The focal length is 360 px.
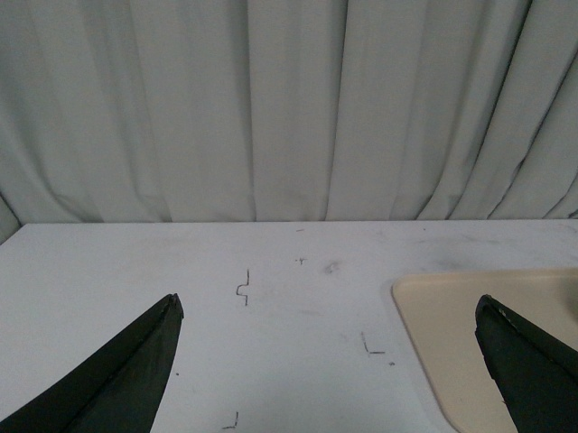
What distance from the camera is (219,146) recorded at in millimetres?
526

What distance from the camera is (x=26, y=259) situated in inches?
20.85

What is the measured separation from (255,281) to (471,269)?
0.309 meters

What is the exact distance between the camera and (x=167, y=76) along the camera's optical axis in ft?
1.509

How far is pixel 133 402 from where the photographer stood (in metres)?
0.076

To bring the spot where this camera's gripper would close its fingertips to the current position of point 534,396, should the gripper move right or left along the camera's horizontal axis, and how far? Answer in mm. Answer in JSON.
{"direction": "right", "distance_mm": 46}

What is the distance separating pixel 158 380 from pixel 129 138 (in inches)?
19.71

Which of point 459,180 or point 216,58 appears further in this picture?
point 459,180

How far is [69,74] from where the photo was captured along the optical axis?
453mm

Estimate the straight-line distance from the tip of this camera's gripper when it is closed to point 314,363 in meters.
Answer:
0.305

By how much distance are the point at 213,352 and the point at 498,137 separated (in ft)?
1.593

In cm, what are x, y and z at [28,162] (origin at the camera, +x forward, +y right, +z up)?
(53.6, -39.1, 8.9)

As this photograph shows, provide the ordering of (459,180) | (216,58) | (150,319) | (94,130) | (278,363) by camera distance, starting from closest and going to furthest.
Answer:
(150,319) < (278,363) < (216,58) < (94,130) < (459,180)

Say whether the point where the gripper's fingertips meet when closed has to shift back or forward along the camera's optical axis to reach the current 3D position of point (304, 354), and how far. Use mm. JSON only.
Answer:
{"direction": "forward", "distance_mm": 285}

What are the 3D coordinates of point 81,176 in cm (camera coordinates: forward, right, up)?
(55.4, -32.0, 7.0)

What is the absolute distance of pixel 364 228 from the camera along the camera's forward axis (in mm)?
604

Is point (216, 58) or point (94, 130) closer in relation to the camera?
point (216, 58)

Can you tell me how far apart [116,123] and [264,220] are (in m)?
0.266

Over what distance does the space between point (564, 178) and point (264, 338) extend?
536 mm

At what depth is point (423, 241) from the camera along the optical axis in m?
0.573

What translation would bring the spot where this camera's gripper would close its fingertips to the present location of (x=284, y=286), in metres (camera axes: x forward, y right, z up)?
(0.381, -0.014, -0.065)

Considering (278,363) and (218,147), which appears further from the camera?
(218,147)

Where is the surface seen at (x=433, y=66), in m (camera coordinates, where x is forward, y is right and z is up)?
(0.474, 0.191, 0.206)

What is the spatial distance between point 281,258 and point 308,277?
0.186ft

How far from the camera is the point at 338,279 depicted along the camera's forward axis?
49.5 cm

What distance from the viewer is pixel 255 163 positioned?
1.779 ft

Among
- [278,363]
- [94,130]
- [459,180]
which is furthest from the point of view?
[459,180]
